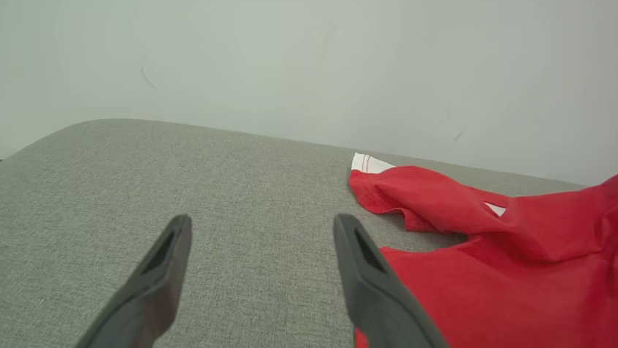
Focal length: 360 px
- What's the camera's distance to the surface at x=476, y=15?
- 22.8 inches
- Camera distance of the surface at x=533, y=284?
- 10.2 inches
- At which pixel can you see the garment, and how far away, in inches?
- x=522, y=282, 10.2 inches
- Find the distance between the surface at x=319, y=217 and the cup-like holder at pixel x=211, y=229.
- I can't spot any cup-like holder.
